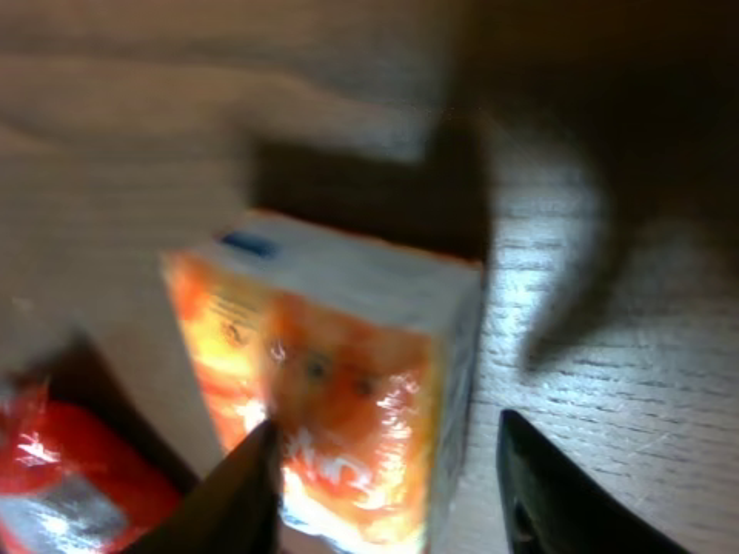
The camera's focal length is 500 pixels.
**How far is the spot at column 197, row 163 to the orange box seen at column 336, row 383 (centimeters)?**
5.4 centimeters

